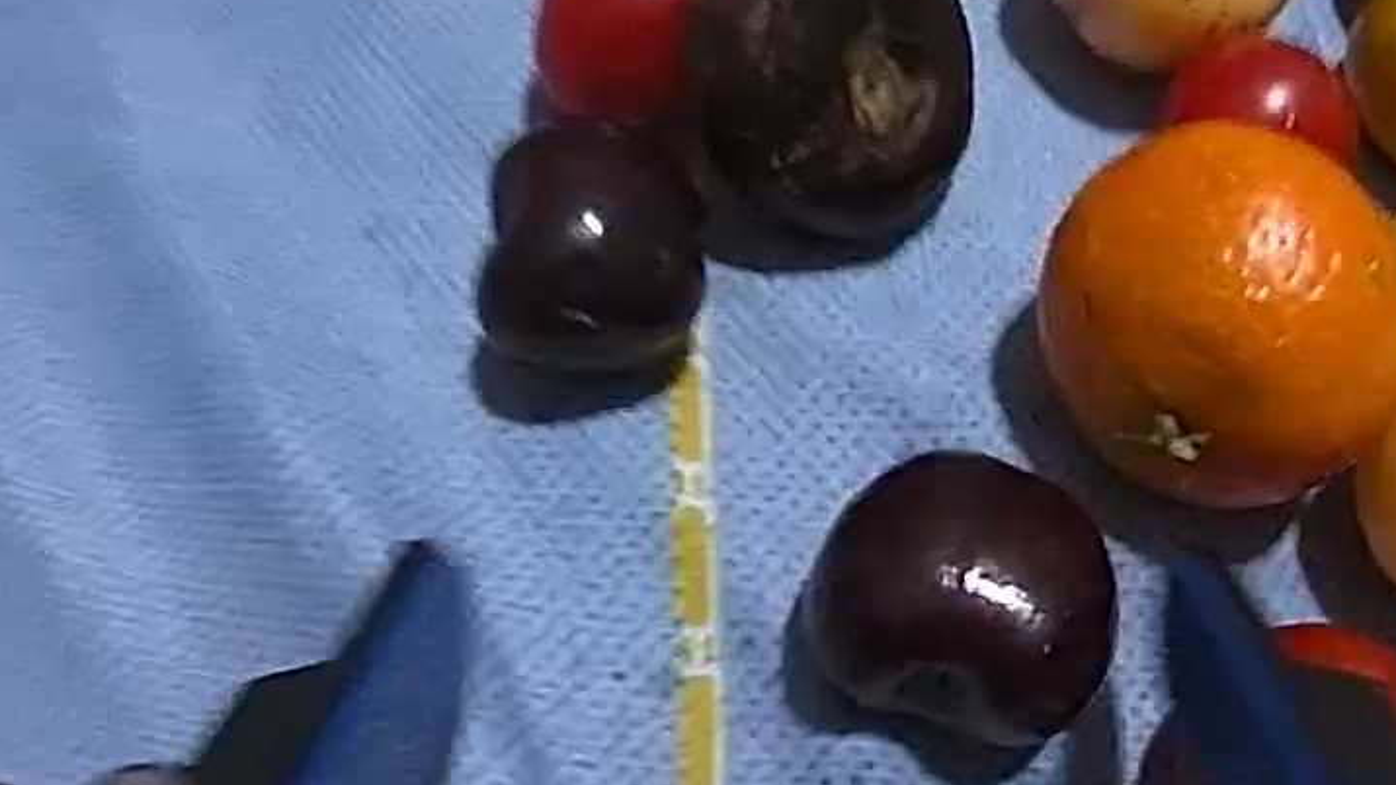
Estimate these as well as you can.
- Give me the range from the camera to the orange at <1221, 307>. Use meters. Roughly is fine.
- 0.12 meters
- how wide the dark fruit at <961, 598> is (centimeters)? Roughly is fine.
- 3 centimeters
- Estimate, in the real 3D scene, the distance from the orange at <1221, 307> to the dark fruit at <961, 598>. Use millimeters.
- 41 millimeters
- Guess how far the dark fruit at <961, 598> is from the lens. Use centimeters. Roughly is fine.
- 12 centimeters
